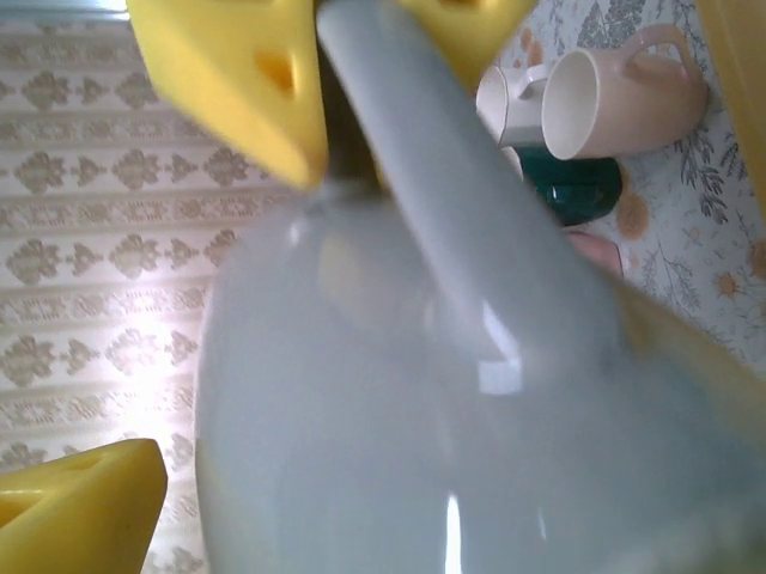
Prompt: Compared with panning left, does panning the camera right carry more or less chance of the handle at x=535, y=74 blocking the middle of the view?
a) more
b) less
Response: a

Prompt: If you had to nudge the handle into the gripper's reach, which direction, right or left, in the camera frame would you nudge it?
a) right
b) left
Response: b

